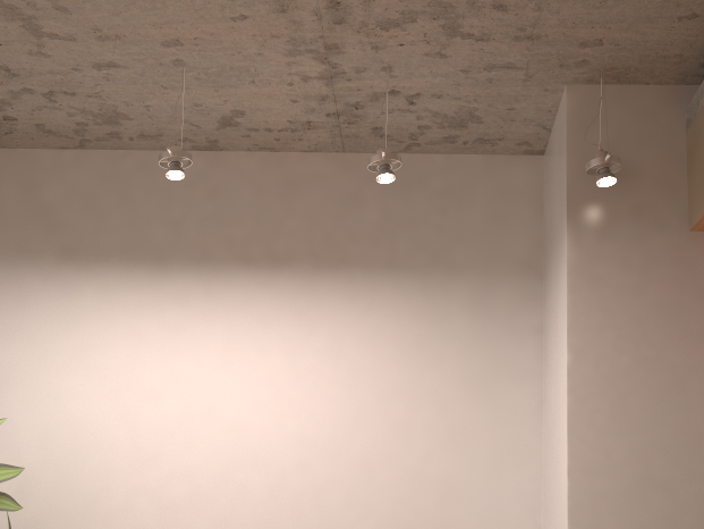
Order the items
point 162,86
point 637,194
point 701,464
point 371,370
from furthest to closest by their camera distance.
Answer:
point 371,370
point 162,86
point 637,194
point 701,464

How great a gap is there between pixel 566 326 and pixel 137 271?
2052 millimetres

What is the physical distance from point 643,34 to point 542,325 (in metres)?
1.39

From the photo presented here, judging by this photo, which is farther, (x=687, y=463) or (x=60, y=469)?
(x=60, y=469)

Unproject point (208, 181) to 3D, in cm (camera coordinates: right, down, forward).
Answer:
(-69, -40, 483)

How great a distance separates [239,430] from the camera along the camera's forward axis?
447 centimetres

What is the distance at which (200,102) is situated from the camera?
14.3ft

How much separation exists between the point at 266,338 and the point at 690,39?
2163mm

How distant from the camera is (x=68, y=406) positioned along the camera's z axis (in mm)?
4547

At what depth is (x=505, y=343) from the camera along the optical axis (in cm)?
451

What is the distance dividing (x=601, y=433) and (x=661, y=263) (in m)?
0.69

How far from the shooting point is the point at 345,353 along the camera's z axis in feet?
14.9

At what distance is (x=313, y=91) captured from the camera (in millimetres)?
4221

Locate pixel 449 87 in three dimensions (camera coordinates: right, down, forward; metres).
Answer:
(0.40, -0.72, 4.15)

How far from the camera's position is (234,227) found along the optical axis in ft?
15.6

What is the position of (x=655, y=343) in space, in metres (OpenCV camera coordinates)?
(1.13, 0.29, 3.75)

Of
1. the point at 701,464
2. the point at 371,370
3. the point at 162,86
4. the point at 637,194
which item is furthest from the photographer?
the point at 371,370

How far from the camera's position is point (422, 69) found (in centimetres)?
400

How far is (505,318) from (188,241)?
1.52 meters

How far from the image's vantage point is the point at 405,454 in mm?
4391

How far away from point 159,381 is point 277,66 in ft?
5.07

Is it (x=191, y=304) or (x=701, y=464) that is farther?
(x=191, y=304)
